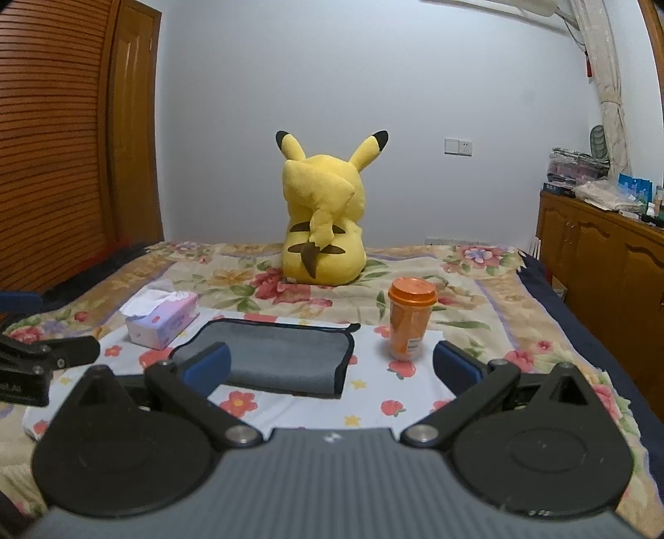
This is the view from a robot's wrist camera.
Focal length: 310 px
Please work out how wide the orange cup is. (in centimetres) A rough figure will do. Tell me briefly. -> It's about 7 cm across.
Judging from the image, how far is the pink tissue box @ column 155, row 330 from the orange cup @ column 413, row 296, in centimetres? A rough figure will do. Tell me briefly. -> Somewhere around 46 cm.
